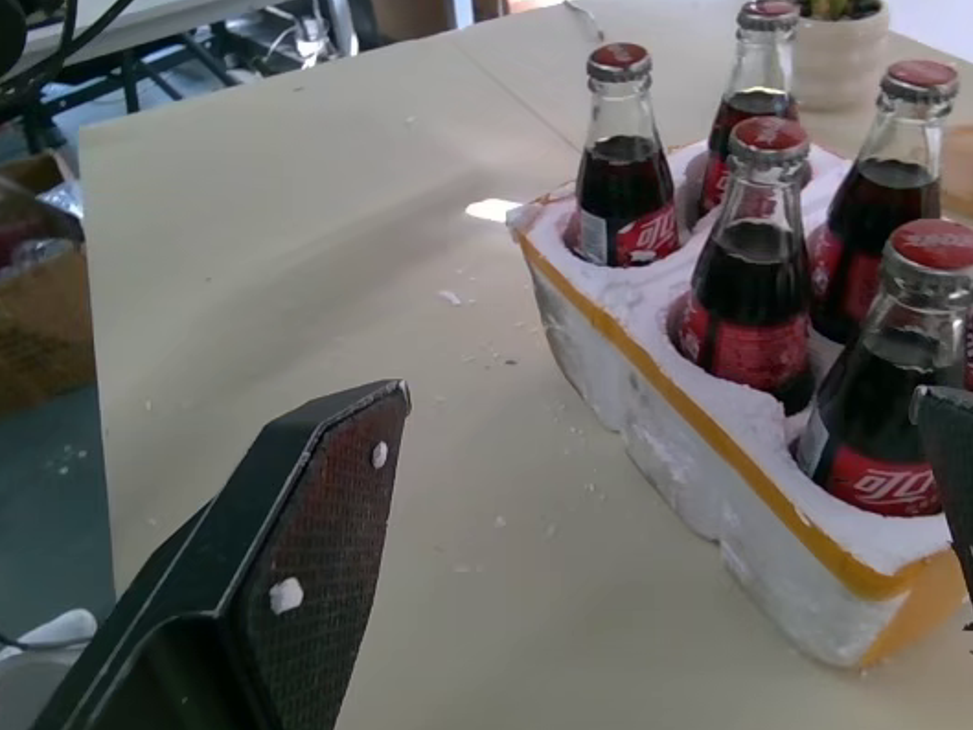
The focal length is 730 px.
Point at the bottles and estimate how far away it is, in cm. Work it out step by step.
Pixel: (749, 273)
Endpoints: (736, 126), (740, 383)
Apparent size = √((740 - 736)² + (383 - 126)²) = 257 px
Actual size ≈ 9.6 cm
Distance = focal length · actual size / apparent size = 730 · 9.6 / 257 = 27.3 cm
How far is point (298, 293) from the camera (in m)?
0.51
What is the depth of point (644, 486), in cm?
36.8
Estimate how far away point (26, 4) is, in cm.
35.6
